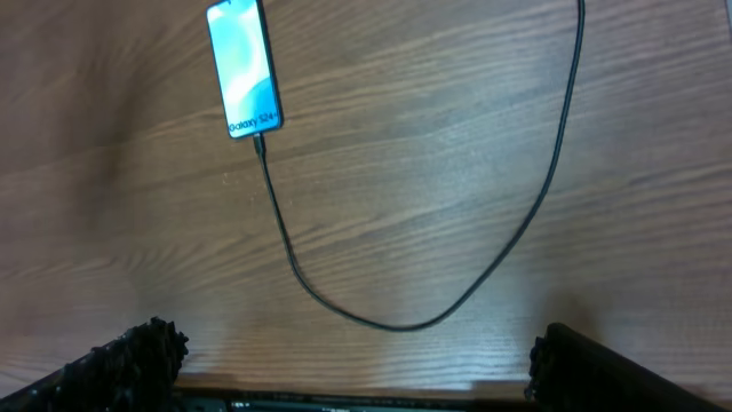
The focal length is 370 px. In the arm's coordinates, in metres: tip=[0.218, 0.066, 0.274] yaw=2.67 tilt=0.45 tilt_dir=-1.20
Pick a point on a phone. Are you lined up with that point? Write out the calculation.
Phone: pixel (237, 26)
Going straight down, the gripper lands at: (464, 204)
Offset right in the image ≈ -0.260 m
Offset up in the image ≈ 0.192 m
Image right, in the arm's axes = (cos(yaw), sin(yaw)) = (cos(2.67), sin(2.67)) = (-0.891, 0.454)
Image up, in the arm's axes = (-sin(yaw), cos(yaw)) = (-0.454, -0.891)
Move = offset right * image right + offset up * image up = -0.260 * (-0.891, 0.454) + 0.192 * (-0.454, -0.891) = (0.144, -0.289) m
Target = tip + move = (0.218, 0.066) + (0.144, -0.289) = (0.362, -0.223) m
Distance to move = sqrt(0.144^2 + (-0.289)^2) = 0.323 m
Lined up (within 0.02 m)? 0.323 >= 0.02, so no
